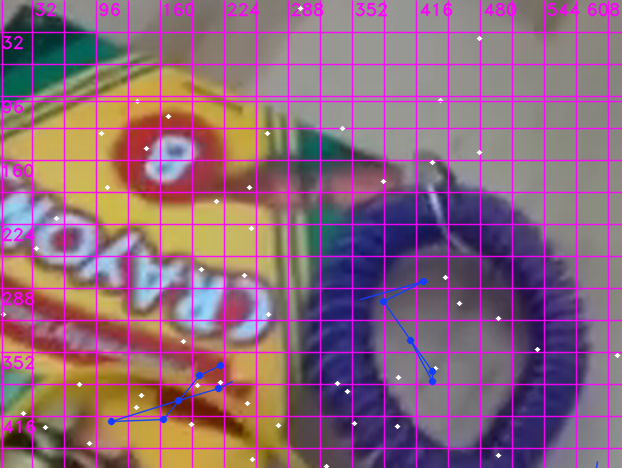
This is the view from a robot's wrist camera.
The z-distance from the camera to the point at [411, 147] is 18.2cm.
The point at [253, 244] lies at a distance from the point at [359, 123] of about 4.1cm.
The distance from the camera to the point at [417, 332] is 16.3cm.
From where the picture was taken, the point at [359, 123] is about 18.4cm away.
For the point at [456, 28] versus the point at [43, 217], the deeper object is the point at [456, 28].
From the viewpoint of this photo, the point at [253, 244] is 15.4cm away.
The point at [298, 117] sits 18.3cm from the camera.
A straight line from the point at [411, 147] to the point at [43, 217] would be 6.7cm long.
